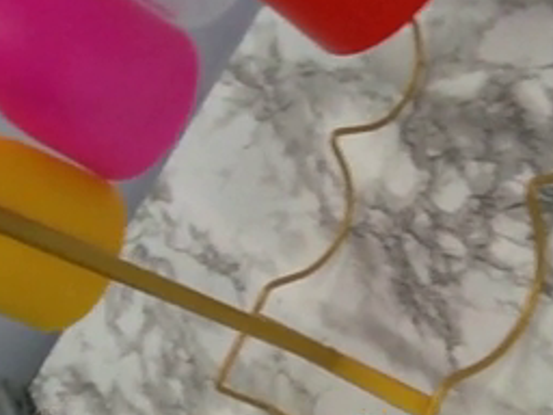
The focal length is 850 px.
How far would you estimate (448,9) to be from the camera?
56.7 centimetres

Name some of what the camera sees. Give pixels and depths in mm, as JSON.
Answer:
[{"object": "rack", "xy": [253, 327], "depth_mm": 414}]

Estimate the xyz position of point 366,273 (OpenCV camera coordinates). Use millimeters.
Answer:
(55, 42, 527)

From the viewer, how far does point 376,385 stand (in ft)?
1.39

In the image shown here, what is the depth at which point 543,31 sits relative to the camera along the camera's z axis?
0.50m

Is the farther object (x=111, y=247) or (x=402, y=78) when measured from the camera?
(x=402, y=78)

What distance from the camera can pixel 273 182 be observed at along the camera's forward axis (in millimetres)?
626

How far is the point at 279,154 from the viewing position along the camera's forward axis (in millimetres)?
634

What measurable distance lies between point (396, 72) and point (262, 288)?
0.17 meters

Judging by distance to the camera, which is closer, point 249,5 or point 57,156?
point 57,156

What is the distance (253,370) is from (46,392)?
0.27m

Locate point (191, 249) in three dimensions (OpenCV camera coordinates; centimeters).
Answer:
(-6.8, 3.4, 67.0)

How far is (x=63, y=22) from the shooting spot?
365 millimetres

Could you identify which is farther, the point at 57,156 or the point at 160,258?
the point at 160,258

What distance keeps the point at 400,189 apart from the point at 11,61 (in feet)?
0.86

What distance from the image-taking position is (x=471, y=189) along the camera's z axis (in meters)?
0.49

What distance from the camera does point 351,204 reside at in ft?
1.83

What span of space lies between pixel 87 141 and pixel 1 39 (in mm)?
57
